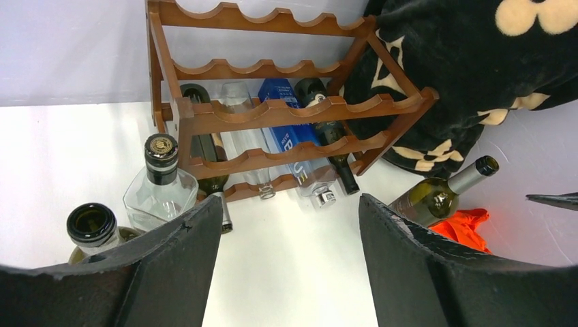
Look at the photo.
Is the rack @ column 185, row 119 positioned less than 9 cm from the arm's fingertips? No.
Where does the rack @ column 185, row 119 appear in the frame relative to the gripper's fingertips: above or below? Above.
